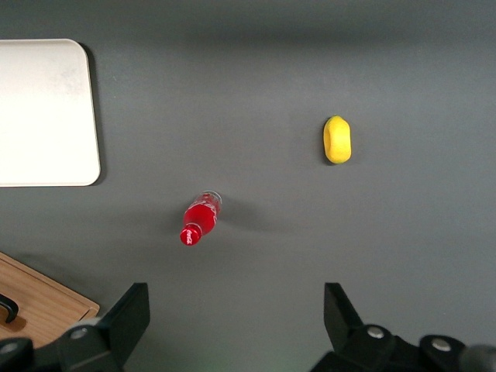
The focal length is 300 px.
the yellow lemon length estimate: 89 mm
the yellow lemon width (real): 52 mm
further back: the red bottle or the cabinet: the cabinet
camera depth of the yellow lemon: 528 mm
